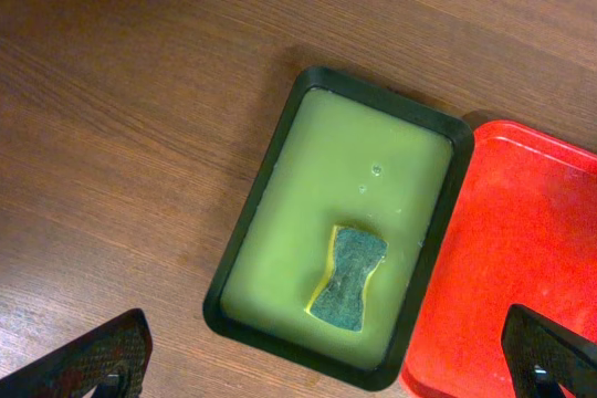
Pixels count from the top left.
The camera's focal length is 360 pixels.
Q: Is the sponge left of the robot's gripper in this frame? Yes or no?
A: No
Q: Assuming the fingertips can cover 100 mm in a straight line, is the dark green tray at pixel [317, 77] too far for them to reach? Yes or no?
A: Yes
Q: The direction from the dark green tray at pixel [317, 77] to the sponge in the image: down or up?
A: down
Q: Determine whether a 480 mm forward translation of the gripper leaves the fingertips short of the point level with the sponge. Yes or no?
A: No
